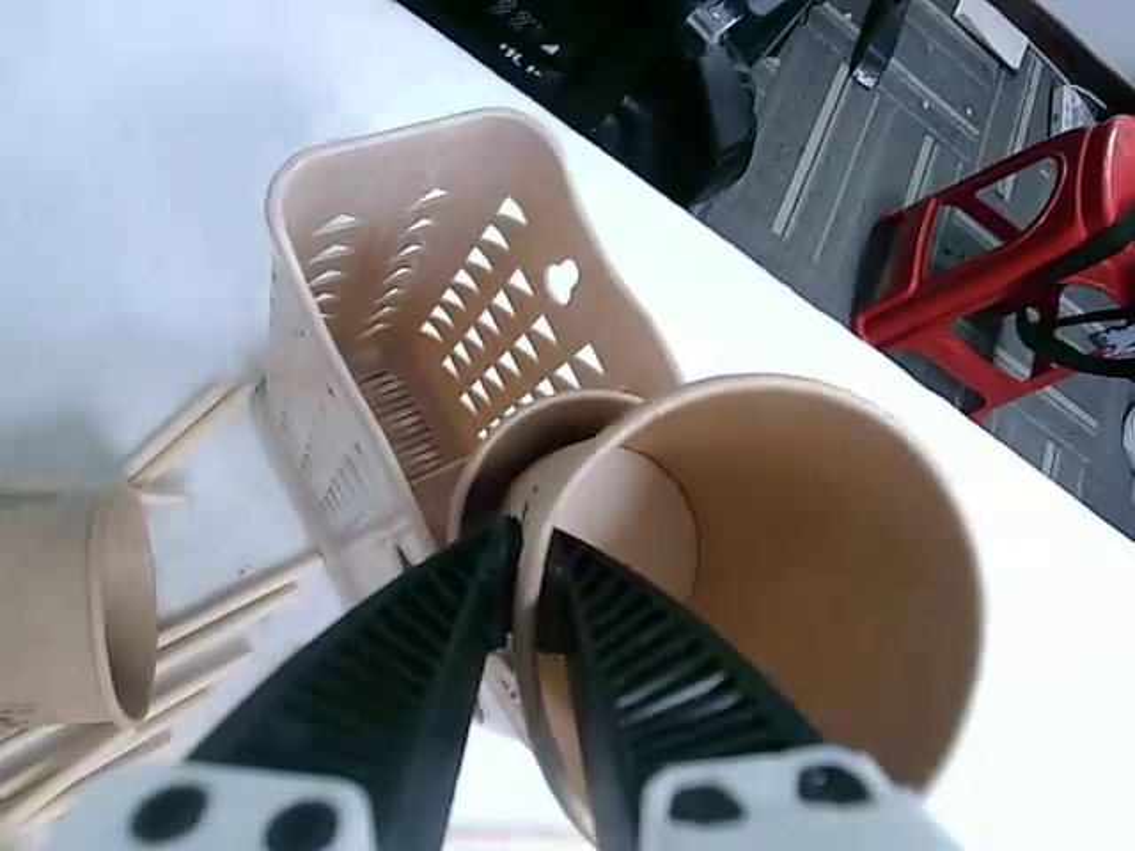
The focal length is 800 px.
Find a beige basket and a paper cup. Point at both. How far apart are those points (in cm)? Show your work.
Beige basket: pixel (447, 293), depth: about 27.8 cm
Paper cup: pixel (77, 580), depth: about 21.2 cm
Offset in the image plane: about 12.3 cm
Depth offset = 27.8 - 21.2 = 6.6 cm
Straight-line distance = sqrt(offset in the image plane^2 + depth offset^2) = sqrt(12.3^2 + 6.6^2) = 14.0 cm
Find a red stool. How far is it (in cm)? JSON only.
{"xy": [1093, 158], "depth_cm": 96.5}
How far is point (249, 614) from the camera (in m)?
0.29
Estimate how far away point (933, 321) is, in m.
1.18
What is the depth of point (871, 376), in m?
0.43
